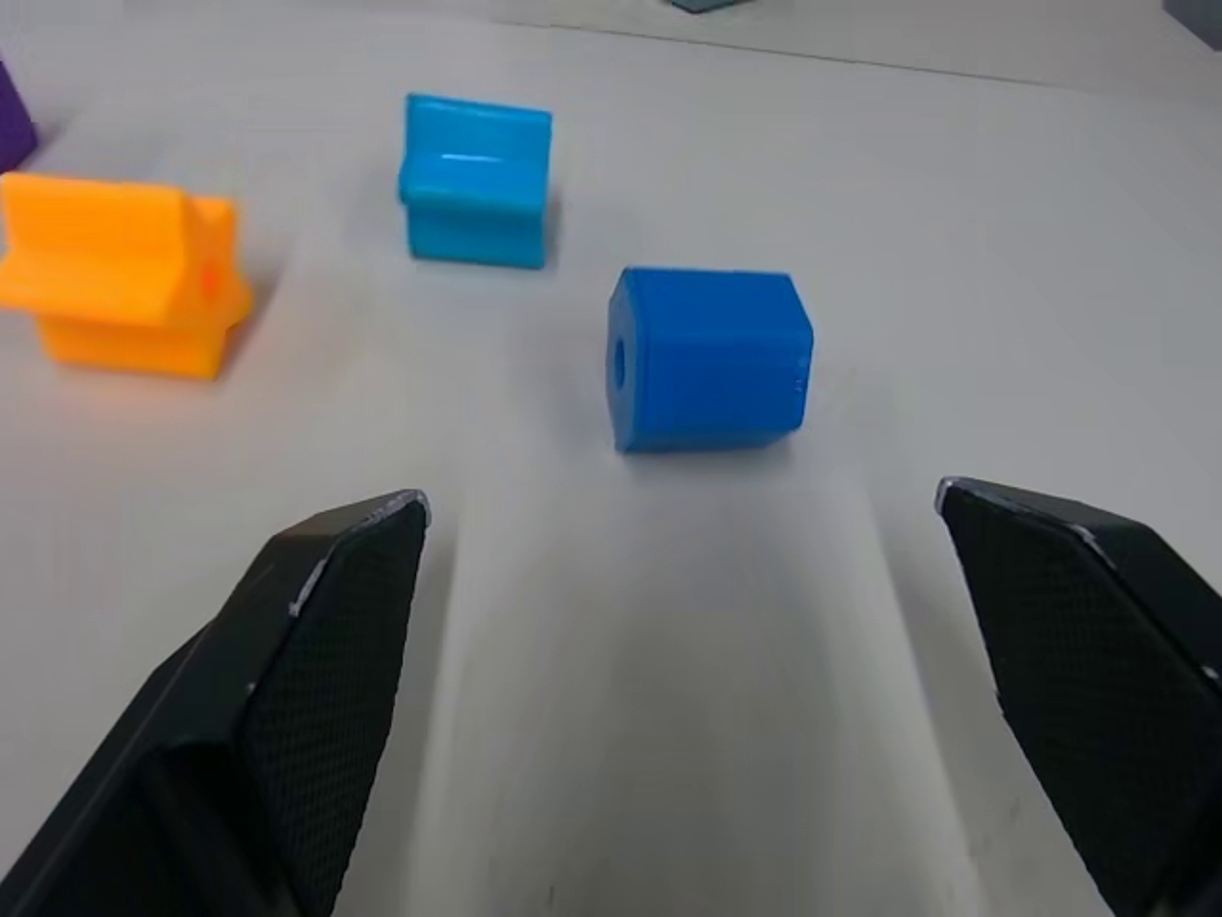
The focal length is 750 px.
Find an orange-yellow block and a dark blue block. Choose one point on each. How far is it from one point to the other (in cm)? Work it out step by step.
Orange-yellow block: at (125, 270), depth ≈ 12.3 cm
Dark blue block: at (711, 358), depth ≈ 12.2 cm
Gap in the image plane ≈ 9.9 cm
Depth gap = 12.3 − 12.2 = 0.1 cm
Distance = √(gap in the image plane² + depth gap²) = √(9.9² + 0.1²) = 9.9 cm
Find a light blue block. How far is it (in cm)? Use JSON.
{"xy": [474, 176], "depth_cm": 15.9}
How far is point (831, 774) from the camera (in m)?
0.11
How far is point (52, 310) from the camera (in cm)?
12.1
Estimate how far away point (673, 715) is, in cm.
11.0
